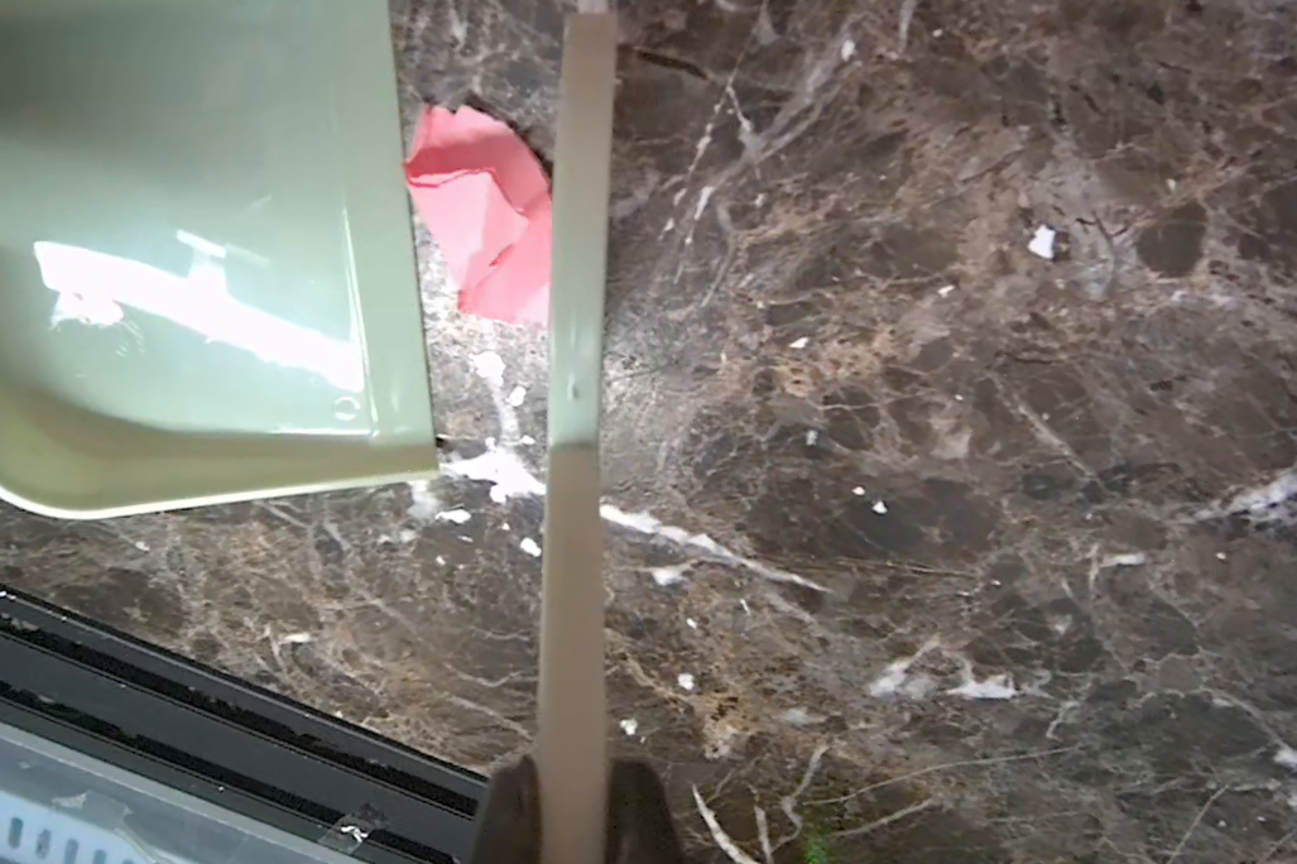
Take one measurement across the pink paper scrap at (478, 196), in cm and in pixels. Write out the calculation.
Physical span ≈ 5.1 cm
Endpoints: (478, 109), (478, 316)
Span in pixels = 316 - 109 = 207 px
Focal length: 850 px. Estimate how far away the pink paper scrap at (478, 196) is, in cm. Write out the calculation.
Depth = focal length · physical span / span in pixels = 850 · 5.1 / 207 = 20.9 cm
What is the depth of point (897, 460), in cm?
23.4
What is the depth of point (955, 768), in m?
0.275
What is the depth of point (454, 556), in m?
0.260
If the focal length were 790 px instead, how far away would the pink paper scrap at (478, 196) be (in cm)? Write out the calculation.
Depth = focal length · physical span / span in pixels = 790 · 5.1 / 207 = 19.5 cm
